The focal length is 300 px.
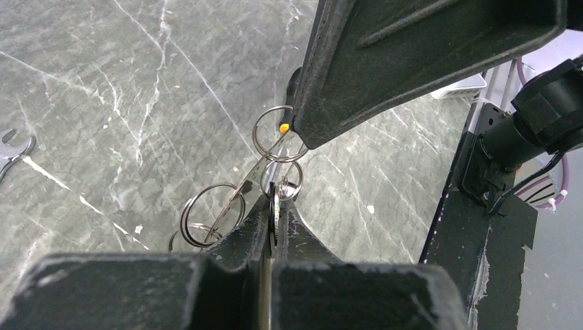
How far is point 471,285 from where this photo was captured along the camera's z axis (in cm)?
32.6

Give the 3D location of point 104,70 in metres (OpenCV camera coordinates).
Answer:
(-0.220, -0.114, 0.346)

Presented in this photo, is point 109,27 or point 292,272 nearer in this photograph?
point 292,272

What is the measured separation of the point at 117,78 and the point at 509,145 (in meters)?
0.499

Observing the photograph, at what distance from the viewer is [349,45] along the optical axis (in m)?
0.087

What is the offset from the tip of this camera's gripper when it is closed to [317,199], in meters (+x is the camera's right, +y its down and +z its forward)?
(0.036, 0.019, 0.183)

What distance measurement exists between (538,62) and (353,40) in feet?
2.275

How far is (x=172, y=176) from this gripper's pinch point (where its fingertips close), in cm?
19.4

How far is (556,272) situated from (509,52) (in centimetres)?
41.4

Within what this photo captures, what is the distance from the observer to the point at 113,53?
1.184ft

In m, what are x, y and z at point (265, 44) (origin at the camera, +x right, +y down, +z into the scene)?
(-0.038, -0.180, 0.434)

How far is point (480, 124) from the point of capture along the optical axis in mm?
454

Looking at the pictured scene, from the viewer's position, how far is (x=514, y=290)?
0.332 meters

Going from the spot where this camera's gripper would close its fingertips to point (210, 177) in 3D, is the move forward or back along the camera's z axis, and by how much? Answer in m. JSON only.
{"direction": "forward", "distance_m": 0.165}

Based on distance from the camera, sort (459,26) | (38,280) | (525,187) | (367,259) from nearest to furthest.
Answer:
(38,280), (459,26), (367,259), (525,187)

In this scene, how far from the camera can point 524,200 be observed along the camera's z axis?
15.91 inches

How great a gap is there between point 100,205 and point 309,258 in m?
0.272

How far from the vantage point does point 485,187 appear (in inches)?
15.39

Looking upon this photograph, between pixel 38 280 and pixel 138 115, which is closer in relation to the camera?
pixel 38 280

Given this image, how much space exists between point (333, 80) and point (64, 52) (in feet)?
1.285

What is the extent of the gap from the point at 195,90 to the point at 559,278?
0.500 metres

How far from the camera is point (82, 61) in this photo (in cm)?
34.5

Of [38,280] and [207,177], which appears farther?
[207,177]

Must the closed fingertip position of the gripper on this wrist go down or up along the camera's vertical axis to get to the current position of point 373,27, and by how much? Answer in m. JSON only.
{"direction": "up", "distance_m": 0.057}

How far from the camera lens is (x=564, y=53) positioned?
54.0cm

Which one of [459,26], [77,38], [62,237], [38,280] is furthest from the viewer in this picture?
[77,38]

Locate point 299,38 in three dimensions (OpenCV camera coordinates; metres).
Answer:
(0.013, -0.200, 0.460)
